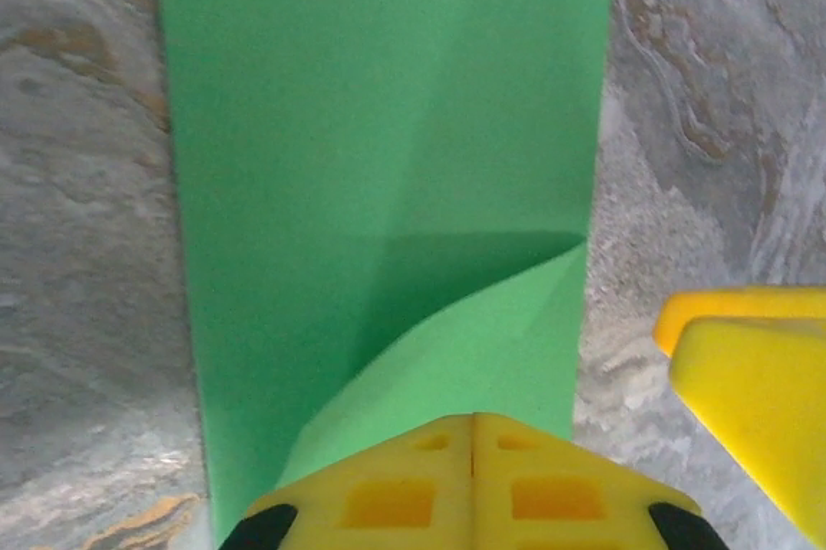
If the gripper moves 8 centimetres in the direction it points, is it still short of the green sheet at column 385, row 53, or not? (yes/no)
no
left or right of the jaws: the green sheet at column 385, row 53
left
